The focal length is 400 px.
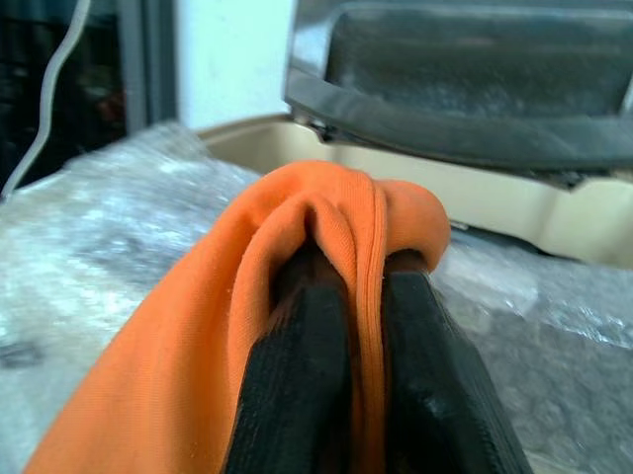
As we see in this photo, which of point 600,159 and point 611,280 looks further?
point 600,159

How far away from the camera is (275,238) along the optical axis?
8.1 centimetres

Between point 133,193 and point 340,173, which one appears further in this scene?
point 133,193

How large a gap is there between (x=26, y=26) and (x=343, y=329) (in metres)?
1.258

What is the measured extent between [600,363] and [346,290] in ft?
0.371

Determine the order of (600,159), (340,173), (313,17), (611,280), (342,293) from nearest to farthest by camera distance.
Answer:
(342,293) → (340,173) → (611,280) → (600,159) → (313,17)

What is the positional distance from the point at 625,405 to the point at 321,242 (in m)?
0.116

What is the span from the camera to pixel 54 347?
0.209m

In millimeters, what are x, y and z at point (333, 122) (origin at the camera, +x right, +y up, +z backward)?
(25, 136, -496)

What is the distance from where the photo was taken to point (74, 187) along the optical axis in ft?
0.809

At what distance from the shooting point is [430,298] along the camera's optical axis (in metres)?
0.067

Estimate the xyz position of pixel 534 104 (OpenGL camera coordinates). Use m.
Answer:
(0.228, 0.132, -0.407)

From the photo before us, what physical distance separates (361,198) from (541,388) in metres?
0.098

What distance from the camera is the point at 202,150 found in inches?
10.58

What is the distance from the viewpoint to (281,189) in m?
0.097

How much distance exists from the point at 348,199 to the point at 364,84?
0.429 metres

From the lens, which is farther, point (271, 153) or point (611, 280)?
point (271, 153)

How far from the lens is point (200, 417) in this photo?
7.5 cm

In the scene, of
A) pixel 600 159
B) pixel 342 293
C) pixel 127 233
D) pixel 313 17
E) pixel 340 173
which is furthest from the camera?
pixel 313 17

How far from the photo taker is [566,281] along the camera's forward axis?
0.507 ft

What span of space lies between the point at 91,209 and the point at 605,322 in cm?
24.4

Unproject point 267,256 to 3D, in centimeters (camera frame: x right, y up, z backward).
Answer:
(-0.9, -0.5, -8.0)

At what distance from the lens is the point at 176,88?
732 mm
